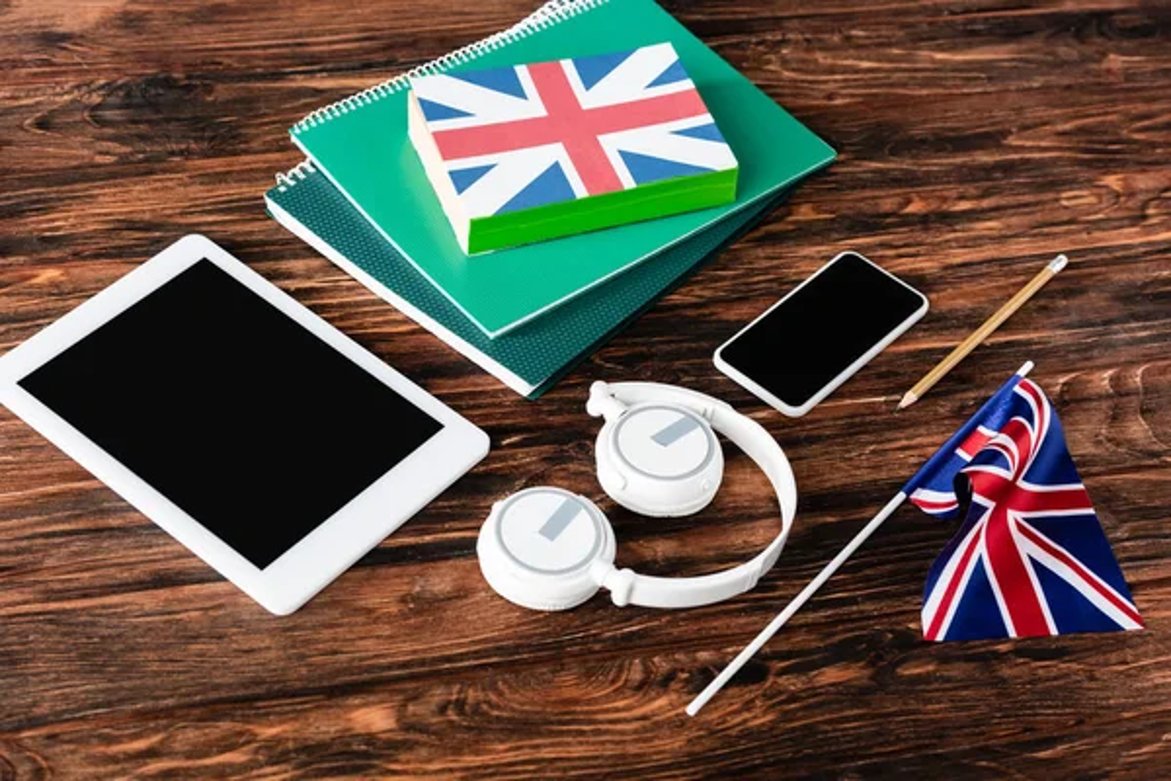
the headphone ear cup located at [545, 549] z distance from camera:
51.8 inches
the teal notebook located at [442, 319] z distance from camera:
56.4 inches
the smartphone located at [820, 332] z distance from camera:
57.6 inches
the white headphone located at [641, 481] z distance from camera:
53.1 inches
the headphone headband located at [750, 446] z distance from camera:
55.1 inches
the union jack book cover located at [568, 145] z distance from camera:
57.6 inches
